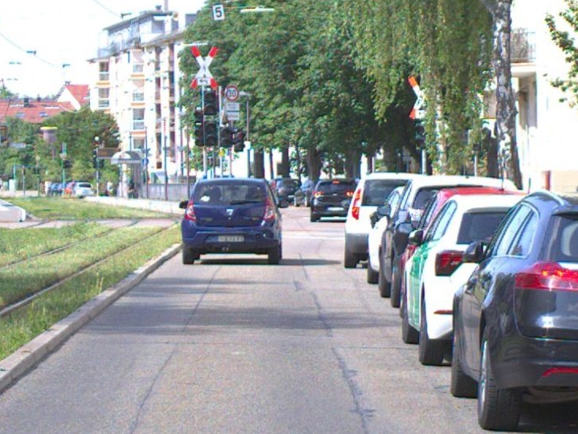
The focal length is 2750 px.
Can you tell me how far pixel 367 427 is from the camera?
16626 mm

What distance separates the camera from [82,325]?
24.9 m

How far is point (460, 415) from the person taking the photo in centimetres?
1745

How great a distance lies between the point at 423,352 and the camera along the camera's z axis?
2368 centimetres

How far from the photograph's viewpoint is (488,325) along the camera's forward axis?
62.7ft

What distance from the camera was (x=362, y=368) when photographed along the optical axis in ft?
70.3

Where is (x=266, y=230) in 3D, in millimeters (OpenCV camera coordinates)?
(-385, 231, 47283)

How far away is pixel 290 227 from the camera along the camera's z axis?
46.9 meters

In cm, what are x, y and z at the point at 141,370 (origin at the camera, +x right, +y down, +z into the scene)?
(-110, 114, 2052)

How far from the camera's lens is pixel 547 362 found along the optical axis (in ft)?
53.0

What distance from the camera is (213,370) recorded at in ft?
67.6
